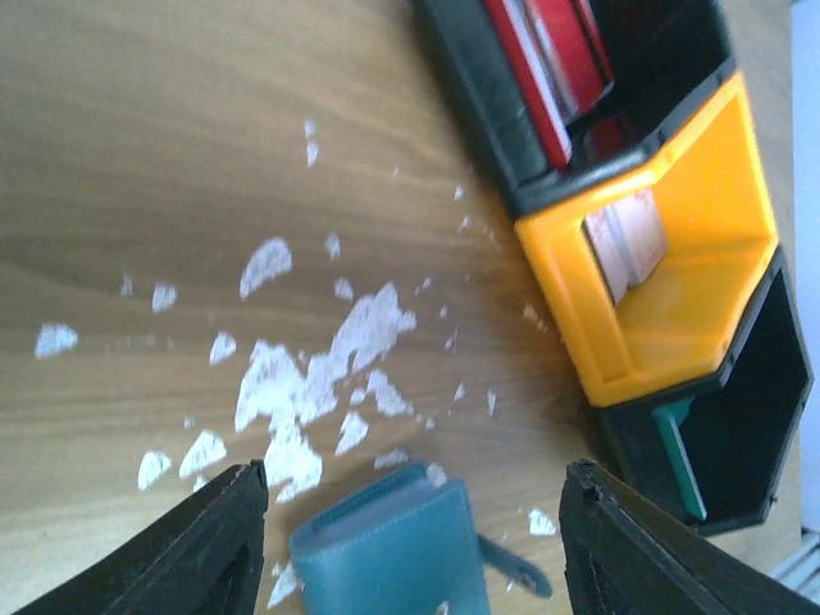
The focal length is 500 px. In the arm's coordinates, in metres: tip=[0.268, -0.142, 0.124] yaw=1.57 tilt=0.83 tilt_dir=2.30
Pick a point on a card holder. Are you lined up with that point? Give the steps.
Card holder: pixel (400, 550)
Going straight down, the gripper lands at: (218, 425)
Offset right in the image ≈ 0.062 m
Offset up in the image ≈ -0.053 m
Image right, in the arm's axes = (cos(yaw), sin(yaw)) = (cos(1.57), sin(1.57)) = (0.001, 1.000)
Image up, in the arm's axes = (-sin(yaw), cos(yaw)) = (-1.000, 0.001)
Move = offset right × image right + offset up × image up = 0.062 × (0.001, 1.000) + (-0.053) × (-1.000, 0.001) = (0.053, 0.062) m
Target = tip + move = (0.268, -0.142) + (0.053, 0.062) = (0.321, -0.080) m
Distance to move = √(0.053² + 0.062²) = 0.082 m
Lined up (within 0.02 m)? 0.082 ≥ 0.02, so no
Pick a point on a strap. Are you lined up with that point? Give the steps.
Strap: pixel (514, 566)
Going straight down, the gripper lands at: (218, 425)
Offset right in the image ≈ 0.126 m
Offset up in the image ≈ -0.076 m
Image right, in the arm's axes = (cos(yaw), sin(yaw)) = (cos(1.57), sin(1.57)) = (0.001, 1.000)
Image up, in the arm's axes = (-sin(yaw), cos(yaw)) = (-1.000, 0.001)
Move = offset right × image right + offset up × image up = 0.126 × (0.001, 1.000) + (-0.076) × (-1.000, 0.001) = (0.076, 0.126) m
Target = tip + move = (0.268, -0.142) + (0.076, 0.126) = (0.344, -0.016) m
Distance to move = √(0.076² + 0.126²) = 0.147 m
Lined up (within 0.02 m)? 0.147 ≥ 0.02, so no
